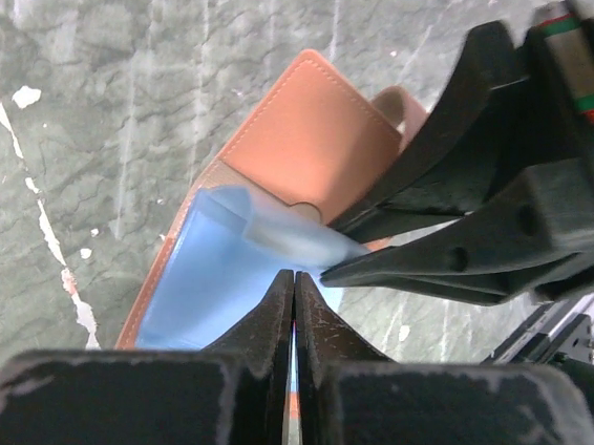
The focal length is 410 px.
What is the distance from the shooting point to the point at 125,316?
170mm

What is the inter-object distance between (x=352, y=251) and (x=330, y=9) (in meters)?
0.138

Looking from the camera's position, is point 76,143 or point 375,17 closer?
point 76,143

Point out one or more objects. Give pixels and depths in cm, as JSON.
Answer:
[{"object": "blue card", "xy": [200, 285], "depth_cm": 17.4}, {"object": "card holder", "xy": [316, 133], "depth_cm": 18.1}]

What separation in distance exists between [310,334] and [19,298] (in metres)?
0.119

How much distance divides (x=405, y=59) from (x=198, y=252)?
0.187 metres

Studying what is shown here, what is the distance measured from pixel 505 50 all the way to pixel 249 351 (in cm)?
9.9

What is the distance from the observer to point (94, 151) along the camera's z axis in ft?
0.528

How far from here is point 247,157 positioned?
178mm

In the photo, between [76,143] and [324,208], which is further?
[324,208]

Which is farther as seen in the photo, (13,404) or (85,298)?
(85,298)

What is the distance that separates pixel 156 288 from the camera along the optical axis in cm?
16.8

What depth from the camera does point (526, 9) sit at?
35.5 centimetres

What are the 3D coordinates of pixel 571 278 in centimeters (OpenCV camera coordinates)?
(9.9, 2.0, 14.6)

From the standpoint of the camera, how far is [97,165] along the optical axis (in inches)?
6.37

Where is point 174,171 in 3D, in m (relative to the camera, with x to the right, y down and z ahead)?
(-0.053, -0.022, 0.180)

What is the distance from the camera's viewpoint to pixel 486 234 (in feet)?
0.385

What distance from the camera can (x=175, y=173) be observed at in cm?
18.0
